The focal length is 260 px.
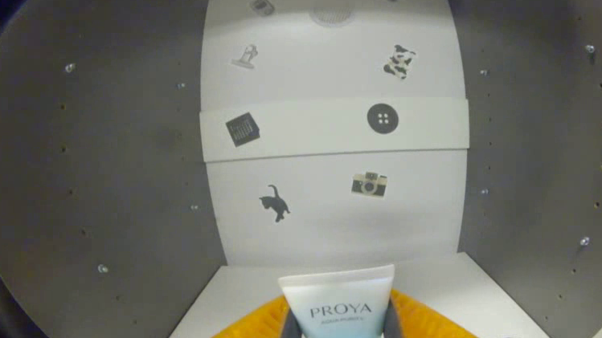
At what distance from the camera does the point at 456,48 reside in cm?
26.8

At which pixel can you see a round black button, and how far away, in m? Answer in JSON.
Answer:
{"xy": [382, 117], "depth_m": 0.290}

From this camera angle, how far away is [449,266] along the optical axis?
0.26 meters

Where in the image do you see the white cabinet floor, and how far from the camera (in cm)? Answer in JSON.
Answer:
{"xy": [464, 294], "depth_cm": 20.2}

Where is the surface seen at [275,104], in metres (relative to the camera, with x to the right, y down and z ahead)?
(-0.032, -0.088, 0.305)

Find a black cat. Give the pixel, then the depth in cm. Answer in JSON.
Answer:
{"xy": [275, 202], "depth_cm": 31.9}

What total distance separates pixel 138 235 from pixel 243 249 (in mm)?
169

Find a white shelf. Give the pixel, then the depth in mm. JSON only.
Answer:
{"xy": [336, 129], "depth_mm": 299}

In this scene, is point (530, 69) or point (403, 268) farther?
point (403, 268)

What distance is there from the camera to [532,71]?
5.68 inches

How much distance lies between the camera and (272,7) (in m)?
0.29

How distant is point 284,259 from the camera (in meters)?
0.33

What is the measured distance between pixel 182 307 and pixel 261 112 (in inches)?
10.48

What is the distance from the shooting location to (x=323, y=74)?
0.30 m

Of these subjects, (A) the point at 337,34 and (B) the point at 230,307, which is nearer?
(B) the point at 230,307

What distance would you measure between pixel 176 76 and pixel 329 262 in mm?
320

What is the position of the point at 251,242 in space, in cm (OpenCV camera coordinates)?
(-6.7, 11.0, 33.1)

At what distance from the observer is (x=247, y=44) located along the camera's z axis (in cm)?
30.3

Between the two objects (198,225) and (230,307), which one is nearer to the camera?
(230,307)

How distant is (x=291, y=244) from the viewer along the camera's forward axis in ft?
1.06

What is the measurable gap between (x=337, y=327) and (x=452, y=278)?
8.21 inches

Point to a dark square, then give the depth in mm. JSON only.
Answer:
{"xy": [243, 129], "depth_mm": 312}
